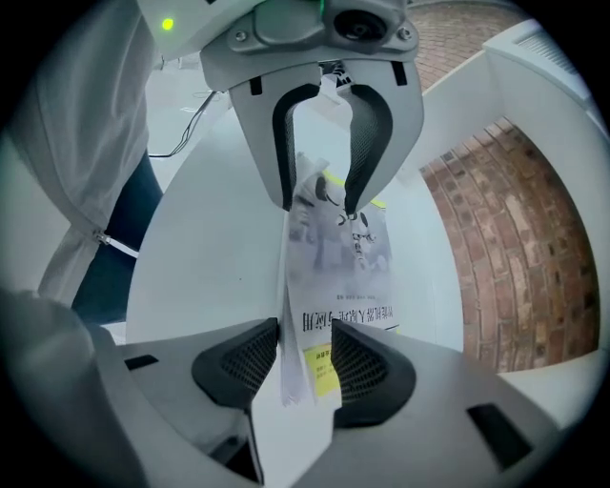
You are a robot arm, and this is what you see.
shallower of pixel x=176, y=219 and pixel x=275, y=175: pixel x=275, y=175
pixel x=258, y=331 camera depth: 81 millimetres
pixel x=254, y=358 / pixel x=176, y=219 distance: 129 millimetres
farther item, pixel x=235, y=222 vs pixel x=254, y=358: pixel x=235, y=222
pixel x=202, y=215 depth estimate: 116 millimetres
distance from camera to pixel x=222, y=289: 107 millimetres
